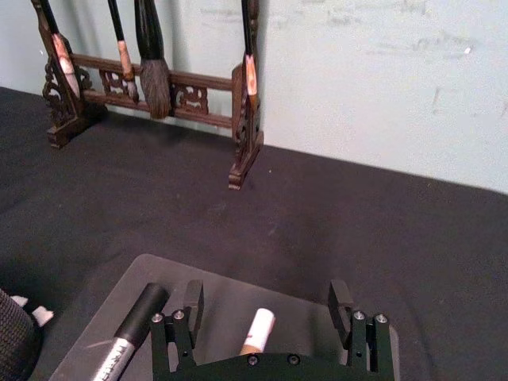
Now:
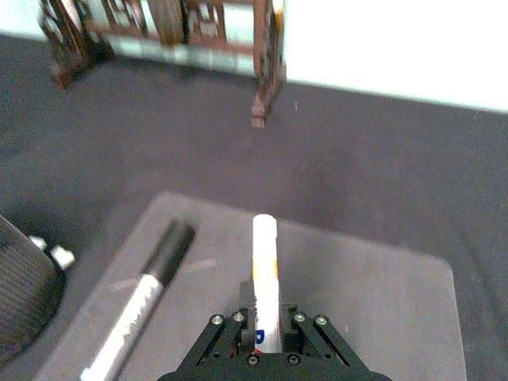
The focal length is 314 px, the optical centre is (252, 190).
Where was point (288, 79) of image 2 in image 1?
[265, 142]
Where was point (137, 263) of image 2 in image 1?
[112, 325]
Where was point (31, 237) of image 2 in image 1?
[13, 297]
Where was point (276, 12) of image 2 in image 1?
[251, 96]
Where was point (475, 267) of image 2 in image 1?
[420, 333]
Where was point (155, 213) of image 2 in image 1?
[133, 274]
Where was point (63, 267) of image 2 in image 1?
[41, 326]
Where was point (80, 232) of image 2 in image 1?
[61, 290]
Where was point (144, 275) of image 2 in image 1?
[117, 339]
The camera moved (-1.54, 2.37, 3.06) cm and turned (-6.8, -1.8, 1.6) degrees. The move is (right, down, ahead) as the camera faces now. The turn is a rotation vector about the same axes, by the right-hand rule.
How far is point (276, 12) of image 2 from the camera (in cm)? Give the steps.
Same point in image 1: (251, 96)
Lens distortion: small
Without the rotation = (251, 96) rotated by (6.8, 1.8, -1.6) degrees = (258, 54)
Shift in y = 54 - 12 = 42 px
Pixels from centre = 54 - 190 = -136 px
Depth = (focal length * move down - pixels from centre * move ahead) / shift = (314 * 2.37 - (-136) * 3.06) / 42 = (744.18 - (-416.16)) / 42 = 1160.34 / 42 = 27.6 cm
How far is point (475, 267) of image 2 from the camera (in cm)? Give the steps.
Same point in image 1: (420, 333)
Lens distortion: small
Without the rotation = (420, 333) rotated by (6.8, 1.8, -1.6) degrees = (428, 287)
Shift in x = 428 - 475 = -47 px
Pixels from centre = 428 - 252 = 176 px
Depth = (focal length * move right - pixels from centre * move ahead) / shift = (314 * (-1.54) - 176 * 3.06) / (-47) = (-483.56 - 538.56) / (-47) = -1022.12 / (-47) = 21.7 cm
